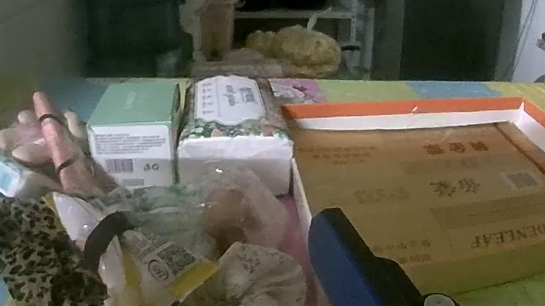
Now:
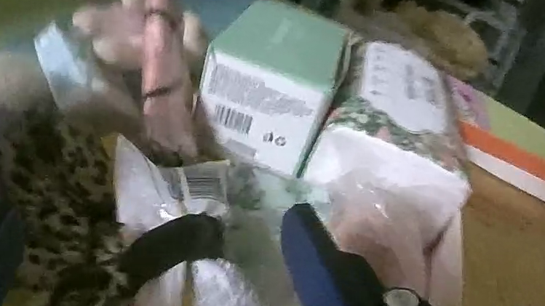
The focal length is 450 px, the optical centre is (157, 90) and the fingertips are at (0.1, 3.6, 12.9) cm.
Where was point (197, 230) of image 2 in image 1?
[116, 220]
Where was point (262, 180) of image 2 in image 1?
[152, 192]
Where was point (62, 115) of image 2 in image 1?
[12, 198]
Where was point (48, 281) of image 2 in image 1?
[45, 288]
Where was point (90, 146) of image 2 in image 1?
[37, 210]
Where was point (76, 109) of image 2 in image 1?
[19, 192]
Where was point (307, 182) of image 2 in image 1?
[182, 183]
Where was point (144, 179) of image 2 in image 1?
[76, 208]
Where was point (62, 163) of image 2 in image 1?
[25, 224]
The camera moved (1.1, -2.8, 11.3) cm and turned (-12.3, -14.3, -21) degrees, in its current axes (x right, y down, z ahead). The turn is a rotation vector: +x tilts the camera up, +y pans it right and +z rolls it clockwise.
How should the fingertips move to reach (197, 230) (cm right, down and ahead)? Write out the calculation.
Same point in image 1: (116, 220)
Lens distortion: small
Corrected for the turn = (116, 220) rotated by (12.3, 14.3, 21) degrees = (201, 119)
Parallax in y = 119 - 230 = -111 px
Pixels from centre = 119 - 90 = 29 px
Depth = (focal length * move down - pixels from centre * move ahead) / parallax = (450 * (-2.8) - 29 * 11.3) / (-111) = (-1260 - 327.7) / (-111) = -1587.7 / (-111) = 14.3 cm
Right of the camera ~ 1.3 cm
Down from the camera ~ 4.6 cm
From the fingertips = (right, down, depth) - fingertips = (1.3, 4.6, 14.3) - (0.1, 3.6, 12.9) = (1.2, 1.0, 1.4) cm
If I closed now, would that point be between the fingertips? maybe
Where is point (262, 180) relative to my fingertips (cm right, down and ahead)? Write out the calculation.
Same point in image 1: (152, 192)
Lens distortion: small
Corrected for the turn = (152, 192) rotated by (12.3, 14.3, 21) degrees = (244, 108)
Parallax in y = 108 - 180 = -72 px
Pixels from centre = 108 - 90 = 18 px
Depth = (focal length * move down - pixels from centre * move ahead) / parallax = (450 * (-2.8) - 18 * 11.3) / (-72) = (-1260 - 203.4) / (-72) = -1463.4 / (-72) = 20.3 cm
Right of the camera ~ 4.9 cm
Down from the camera ~ 4.2 cm
From the fingertips = (right, down, depth) - fingertips = (4.9, 4.2, 20.3) - (0.1, 3.6, 12.9) = (4.8, 0.6, 7.4) cm
If I closed now, would that point be between the fingertips? no
